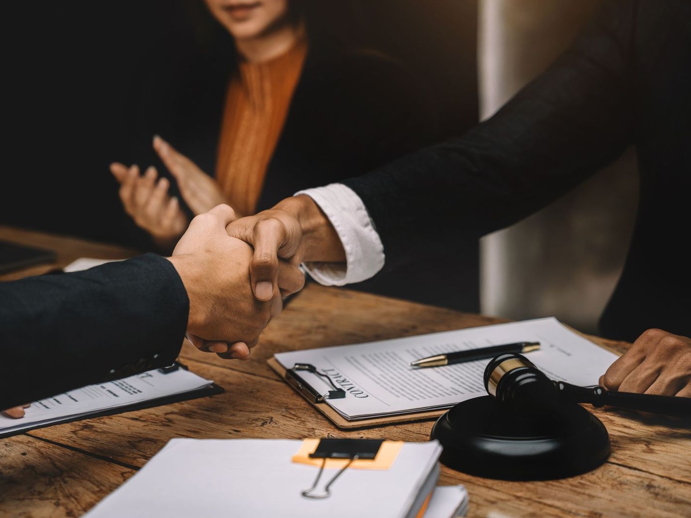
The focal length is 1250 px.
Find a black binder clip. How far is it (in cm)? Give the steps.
Pixel: (340, 453)
Edge pixels: (300, 492), (382, 439)
Apparent span = sqrt((382 - 300)**2 + (492 - 439)**2) = 98 px
Actual span ~ 7.3 cm
Distance = focal length * actual span / apparent span = 1250 * 7.3 / 98 = 93.1 cm
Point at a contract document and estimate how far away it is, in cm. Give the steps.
Pixel: (440, 385)
Edge pixels: (287, 368), (613, 354)
Apparent span = sqrt((613 - 287)**2 + (368 - 354)**2) = 326 px
Actual span ~ 30.9 cm
Distance = focal length * actual span / apparent span = 1250 * 30.9 / 326 = 118.5 cm
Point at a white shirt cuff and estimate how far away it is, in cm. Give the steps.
Pixel: (348, 235)
Edge pixels: (335, 184), (357, 283)
Apparent span = sqrt((357 - 335)**2 + (283 - 184)**2) = 101 px
Actual span ~ 10.6 cm
Distance = focal length * actual span / apparent span = 1250 * 10.6 / 101 = 131.2 cm
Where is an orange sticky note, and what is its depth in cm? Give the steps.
Pixel: (362, 464)
Edge pixels: (293, 457), (397, 457)
Apparent span = 397 - 293 = 104 px
Actual span ~ 7.8 cm
Distance = focal length * actual span / apparent span = 1250 * 7.8 / 104 = 93.8 cm
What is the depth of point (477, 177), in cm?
136.4
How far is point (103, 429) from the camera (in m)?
1.105
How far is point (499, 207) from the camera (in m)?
1.389
